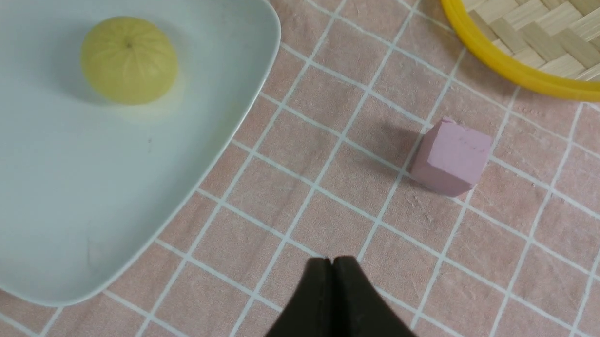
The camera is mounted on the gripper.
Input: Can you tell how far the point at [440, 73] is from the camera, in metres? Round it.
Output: 0.33m
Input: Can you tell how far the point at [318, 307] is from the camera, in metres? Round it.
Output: 0.09m
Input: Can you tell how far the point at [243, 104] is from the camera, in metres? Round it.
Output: 0.29m
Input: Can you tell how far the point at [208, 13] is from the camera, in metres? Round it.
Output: 0.32m
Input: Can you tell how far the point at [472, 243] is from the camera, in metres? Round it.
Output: 0.29m
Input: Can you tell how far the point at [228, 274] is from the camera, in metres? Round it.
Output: 0.28m
